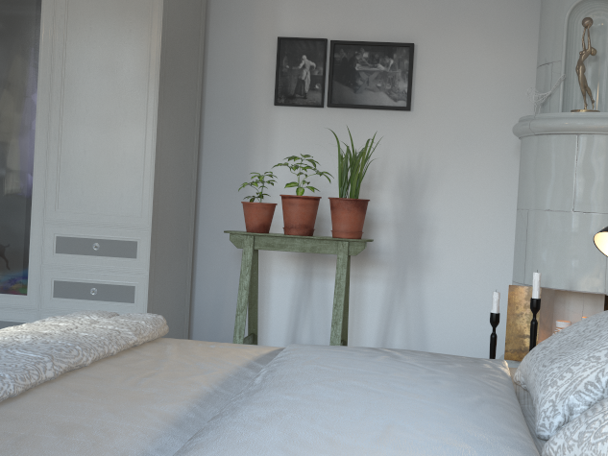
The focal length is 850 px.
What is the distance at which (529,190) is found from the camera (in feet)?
11.6

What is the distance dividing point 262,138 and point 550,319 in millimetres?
1677

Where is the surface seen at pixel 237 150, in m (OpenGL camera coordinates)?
(-0.33, 0.39, -4.33)

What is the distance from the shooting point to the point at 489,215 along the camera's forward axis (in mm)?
4135

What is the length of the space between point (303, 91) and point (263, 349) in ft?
7.51

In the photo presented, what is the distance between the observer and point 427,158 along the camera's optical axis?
164 inches

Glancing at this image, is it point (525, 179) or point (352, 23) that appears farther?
point (352, 23)

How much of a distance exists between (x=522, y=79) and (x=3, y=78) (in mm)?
3963

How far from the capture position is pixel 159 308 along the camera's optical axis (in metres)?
3.83

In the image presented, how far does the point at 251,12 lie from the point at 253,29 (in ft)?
0.29

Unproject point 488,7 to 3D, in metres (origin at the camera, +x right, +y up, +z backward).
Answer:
(0.90, 1.08, -4.11)

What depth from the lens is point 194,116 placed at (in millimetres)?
4159

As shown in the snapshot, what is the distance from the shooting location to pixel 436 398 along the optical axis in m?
1.40

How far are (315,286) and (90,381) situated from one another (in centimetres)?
268

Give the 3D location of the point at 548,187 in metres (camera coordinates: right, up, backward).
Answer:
(1.00, 0.16, -3.43)

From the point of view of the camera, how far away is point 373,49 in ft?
13.8

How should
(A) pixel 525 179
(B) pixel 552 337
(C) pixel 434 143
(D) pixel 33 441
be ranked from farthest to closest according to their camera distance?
(C) pixel 434 143 → (A) pixel 525 179 → (B) pixel 552 337 → (D) pixel 33 441

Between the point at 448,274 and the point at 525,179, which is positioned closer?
the point at 525,179

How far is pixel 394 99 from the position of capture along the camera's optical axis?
4182 millimetres

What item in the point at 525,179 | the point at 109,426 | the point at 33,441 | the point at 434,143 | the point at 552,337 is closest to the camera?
the point at 33,441

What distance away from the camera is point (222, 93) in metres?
4.34

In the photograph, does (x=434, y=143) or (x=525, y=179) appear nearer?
(x=525, y=179)

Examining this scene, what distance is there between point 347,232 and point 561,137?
3.25 ft
